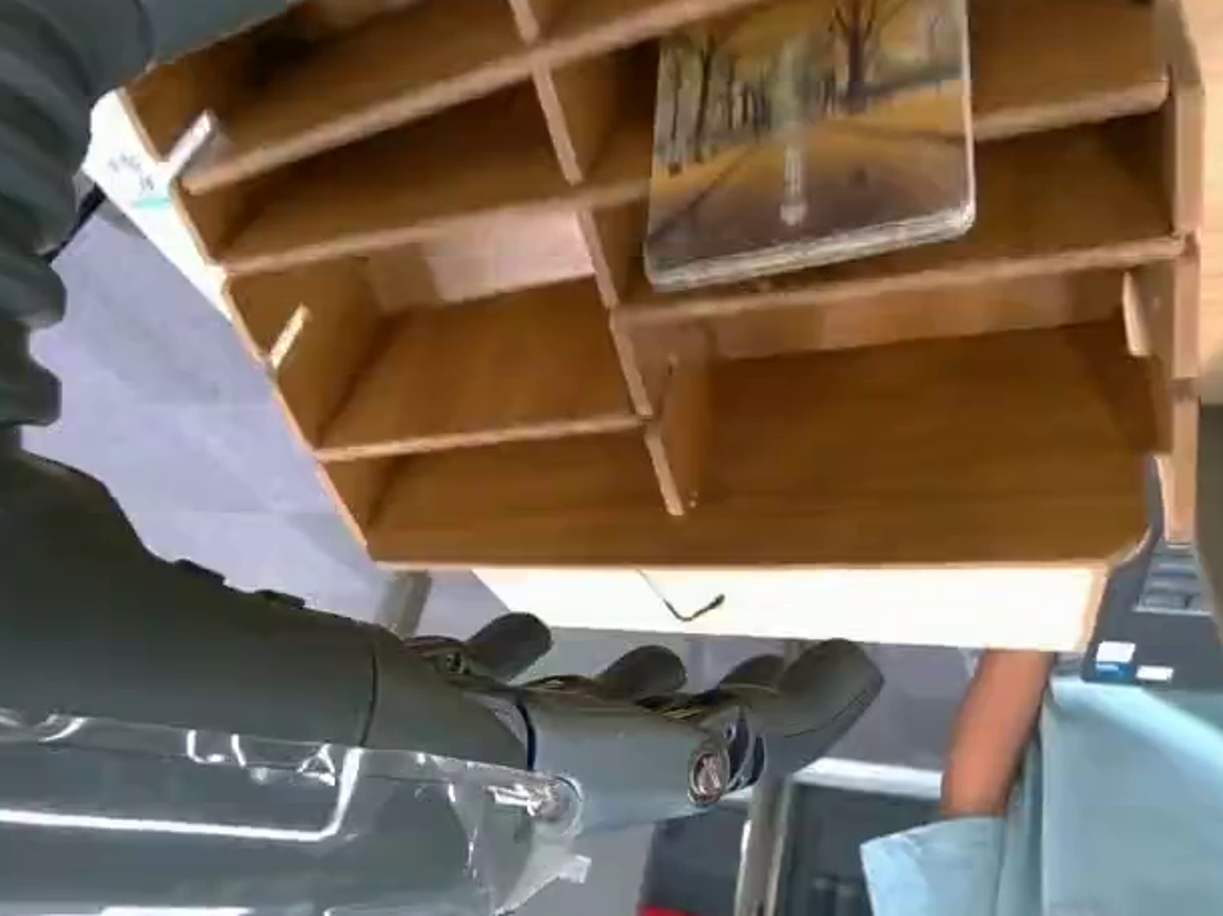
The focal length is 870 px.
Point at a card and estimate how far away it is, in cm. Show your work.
Pixel: (808, 131)
Opposite edges: (653, 152), (970, 95)
Span in the image = √((970 - 653)² + (152 - 95)²) = 322 px
Physical span ≈ 5.6 cm
Depth = focal length × physical span / span in the image = 870 × 5.6 / 322 = 15.1 cm
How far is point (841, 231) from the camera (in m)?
0.138
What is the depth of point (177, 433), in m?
2.259
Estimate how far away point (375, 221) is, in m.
0.194
